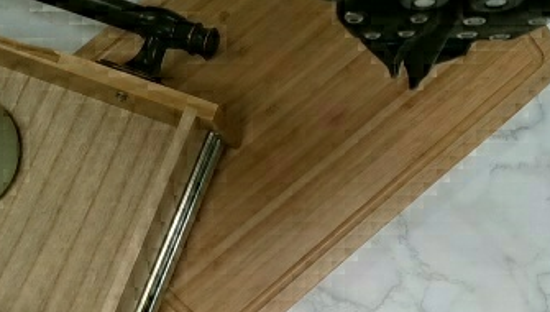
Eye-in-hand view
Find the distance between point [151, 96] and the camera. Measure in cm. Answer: 35.2cm, roughly.
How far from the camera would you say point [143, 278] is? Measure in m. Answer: 0.364m.
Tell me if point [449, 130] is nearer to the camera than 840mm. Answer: Yes
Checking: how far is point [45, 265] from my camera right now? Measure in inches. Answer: Roughly 16.9in.
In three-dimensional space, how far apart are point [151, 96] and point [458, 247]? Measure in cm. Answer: My estimate is 27.5cm.
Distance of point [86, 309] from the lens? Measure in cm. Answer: Roughly 41.9cm.
